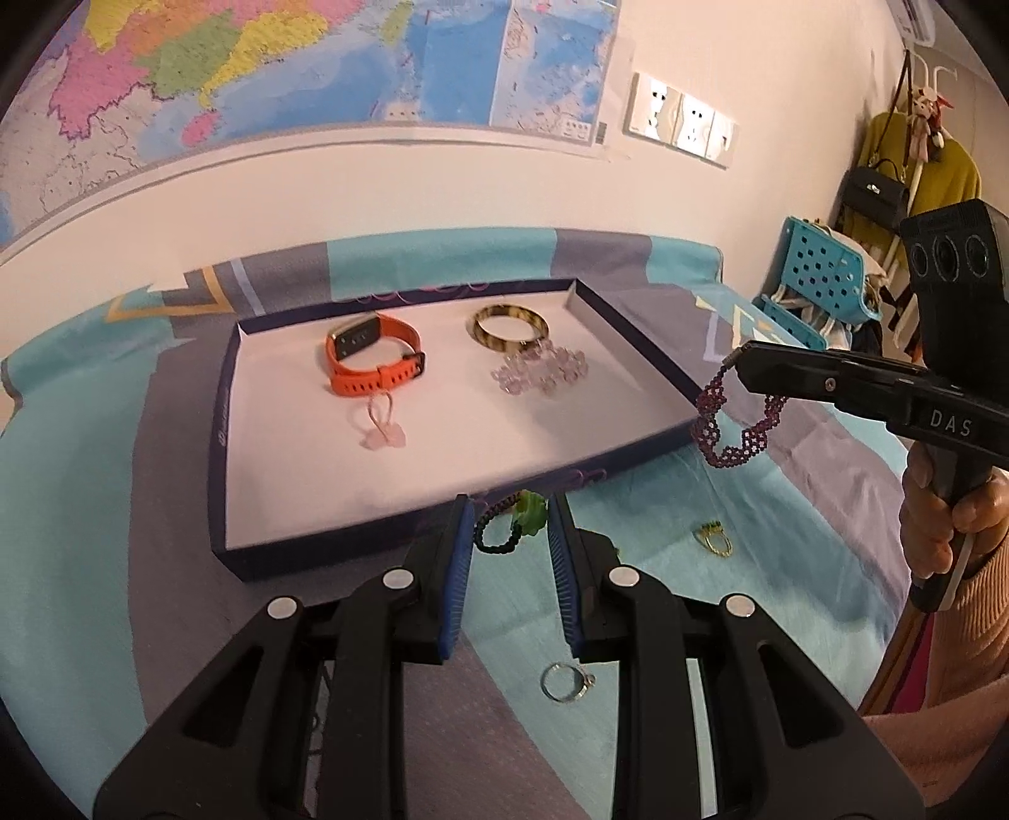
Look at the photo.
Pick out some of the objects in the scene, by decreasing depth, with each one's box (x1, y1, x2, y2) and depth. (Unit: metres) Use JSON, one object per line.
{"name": "orange fitness tracker", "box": [325, 313, 426, 397], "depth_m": 0.243}
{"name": "gold ring", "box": [696, 520, 733, 558], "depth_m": 0.198}

